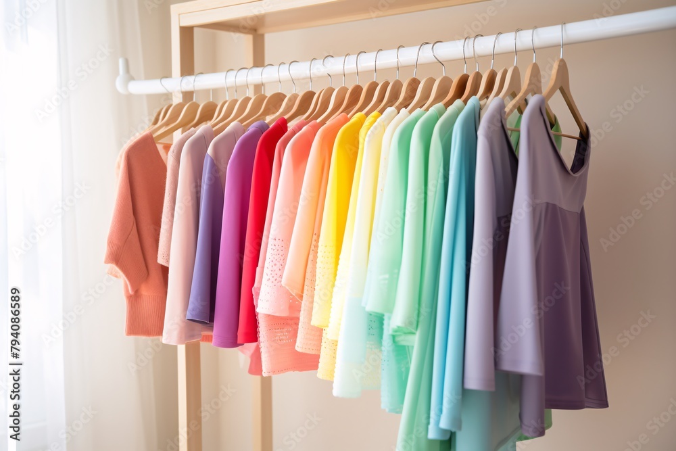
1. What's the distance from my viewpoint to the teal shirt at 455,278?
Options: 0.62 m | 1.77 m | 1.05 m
1.77 m
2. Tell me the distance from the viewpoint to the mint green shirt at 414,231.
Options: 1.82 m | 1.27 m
1.82 m
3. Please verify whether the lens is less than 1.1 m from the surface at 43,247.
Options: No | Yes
No
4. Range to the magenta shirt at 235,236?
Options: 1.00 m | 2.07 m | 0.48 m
2.07 m
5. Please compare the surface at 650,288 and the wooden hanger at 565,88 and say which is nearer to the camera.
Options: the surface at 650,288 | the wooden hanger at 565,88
the wooden hanger at 565,88
